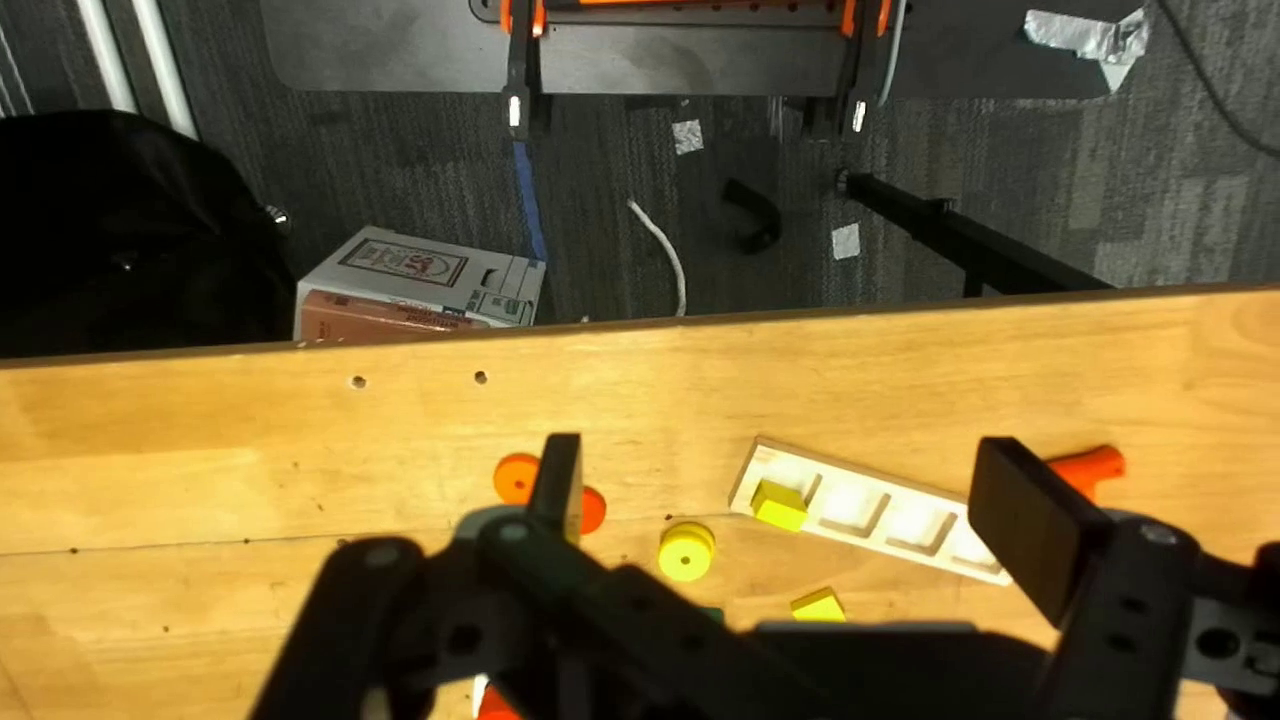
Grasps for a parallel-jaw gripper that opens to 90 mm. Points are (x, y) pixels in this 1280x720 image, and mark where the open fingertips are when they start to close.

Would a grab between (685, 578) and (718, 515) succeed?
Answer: Yes

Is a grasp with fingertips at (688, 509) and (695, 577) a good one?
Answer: Yes

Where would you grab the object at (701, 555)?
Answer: [[644, 544], [727, 538]]

